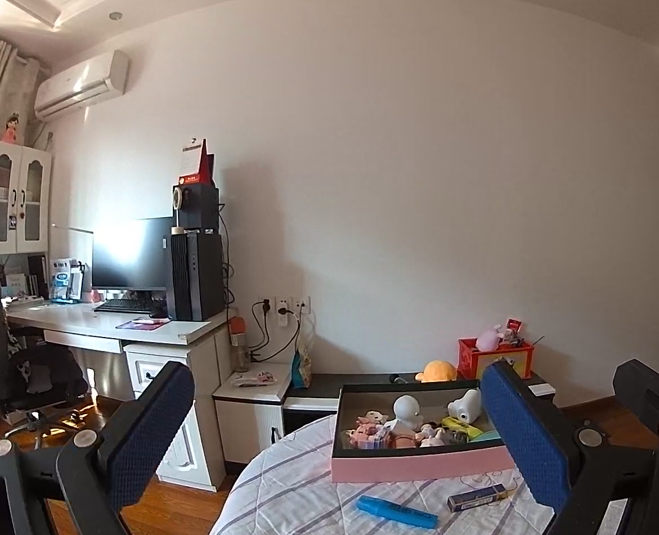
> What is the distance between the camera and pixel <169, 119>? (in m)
around 1.71 meters
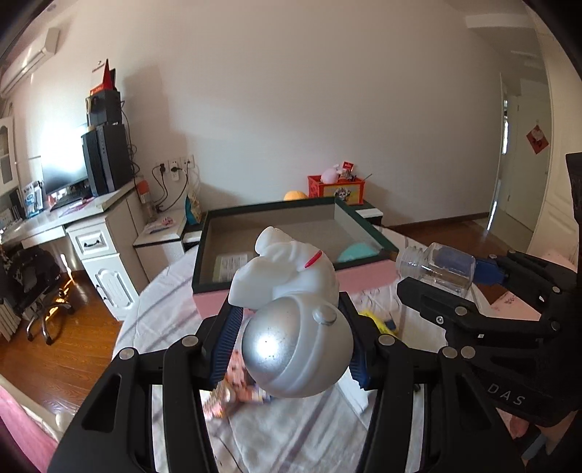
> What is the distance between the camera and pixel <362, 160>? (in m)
around 1.52 meters
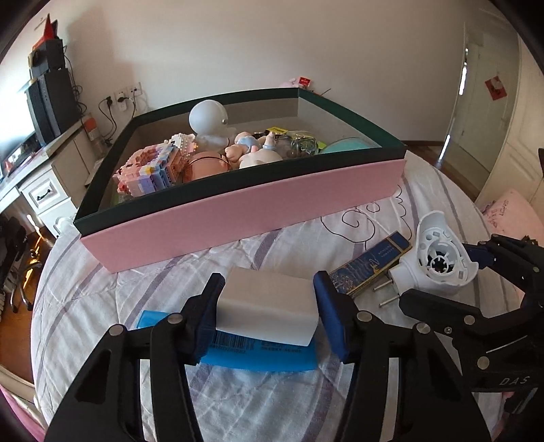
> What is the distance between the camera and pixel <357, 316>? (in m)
around 0.07 meters
